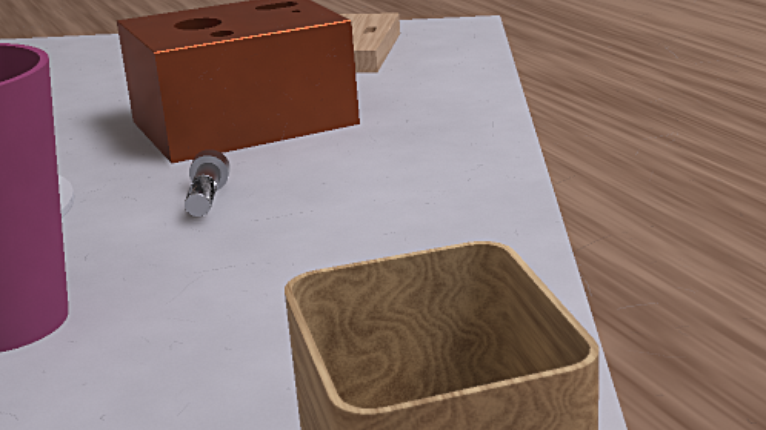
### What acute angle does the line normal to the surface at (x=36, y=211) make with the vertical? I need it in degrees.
84

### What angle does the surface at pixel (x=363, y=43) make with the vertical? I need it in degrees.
89

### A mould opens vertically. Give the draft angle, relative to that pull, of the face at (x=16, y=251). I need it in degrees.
6

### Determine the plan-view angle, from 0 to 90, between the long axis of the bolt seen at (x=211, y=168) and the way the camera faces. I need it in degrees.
1

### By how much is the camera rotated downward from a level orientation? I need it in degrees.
24

